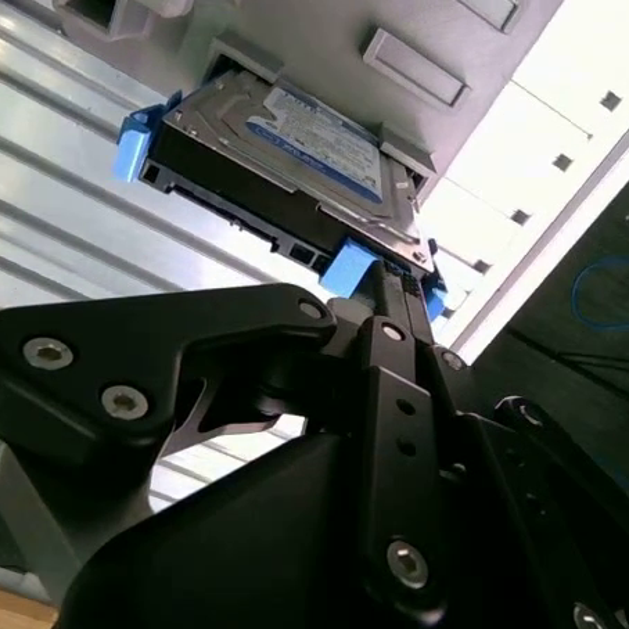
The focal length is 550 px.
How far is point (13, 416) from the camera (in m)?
0.071
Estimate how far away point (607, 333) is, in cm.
131.7
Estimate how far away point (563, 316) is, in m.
1.291
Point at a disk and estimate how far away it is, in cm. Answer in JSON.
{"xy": [302, 146], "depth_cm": 21.3}
